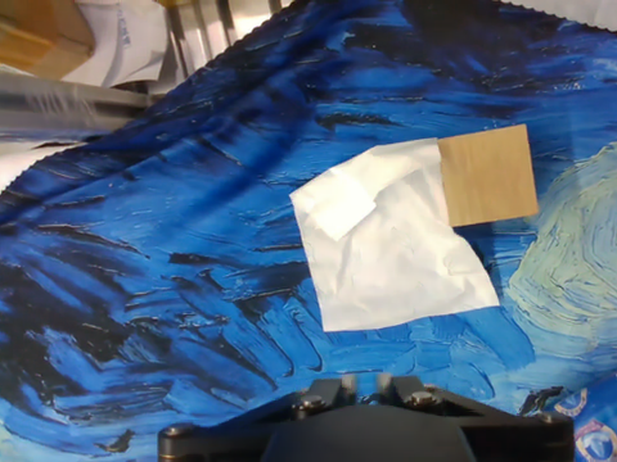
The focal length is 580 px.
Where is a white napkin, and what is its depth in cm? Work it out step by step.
Pixel: (396, 270)
Edge pixels: (369, 151), (412, 320)
Apparent span = sqrt((412 - 369)^2 + (320 - 151)^2) = 174 px
Actual span: about 13.5 cm
Depth = focal length * actual span / apparent span = 580 * 13.5 / 174 = 45.0 cm
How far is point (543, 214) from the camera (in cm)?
43.5
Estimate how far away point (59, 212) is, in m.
0.470
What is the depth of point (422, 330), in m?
0.455
